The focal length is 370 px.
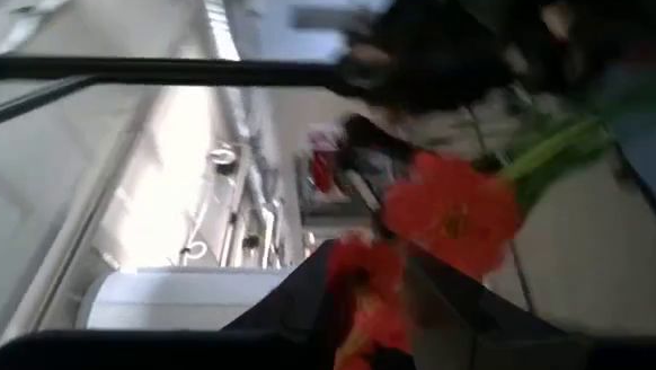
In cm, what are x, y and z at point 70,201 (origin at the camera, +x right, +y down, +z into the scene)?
(-162.1, 10.3, 231.5)

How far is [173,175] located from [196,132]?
63.9 cm

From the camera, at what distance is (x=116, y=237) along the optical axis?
2748mm

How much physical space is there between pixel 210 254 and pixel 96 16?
8.533 feet

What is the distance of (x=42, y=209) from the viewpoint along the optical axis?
2.127m

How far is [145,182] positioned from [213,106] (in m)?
1.539

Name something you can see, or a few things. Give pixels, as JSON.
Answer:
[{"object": "red blossom", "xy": [361, 308]}]

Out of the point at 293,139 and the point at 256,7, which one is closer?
the point at 256,7

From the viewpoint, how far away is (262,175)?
16.697ft

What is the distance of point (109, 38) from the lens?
2.527m

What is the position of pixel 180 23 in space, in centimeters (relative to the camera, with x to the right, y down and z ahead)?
(-132.7, -145.9, 333.0)

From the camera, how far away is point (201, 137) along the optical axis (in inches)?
159.55

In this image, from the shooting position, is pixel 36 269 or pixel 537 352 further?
pixel 36 269

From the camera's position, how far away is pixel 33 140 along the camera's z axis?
2095 mm

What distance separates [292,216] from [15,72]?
474.9 cm

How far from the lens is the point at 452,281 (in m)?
0.075

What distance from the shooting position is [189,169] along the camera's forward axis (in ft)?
12.500

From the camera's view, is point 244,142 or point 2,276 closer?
point 2,276
